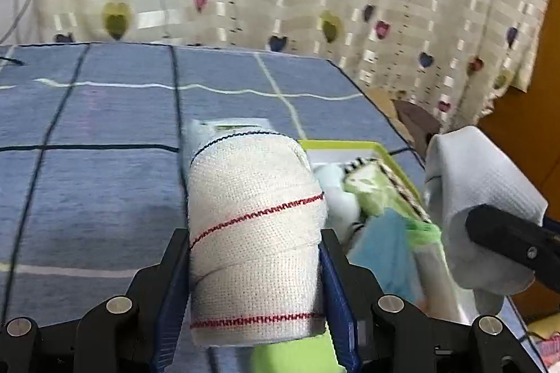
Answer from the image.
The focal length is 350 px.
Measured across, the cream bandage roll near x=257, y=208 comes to 1.6 in.
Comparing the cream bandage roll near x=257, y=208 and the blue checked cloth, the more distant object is the blue checked cloth.
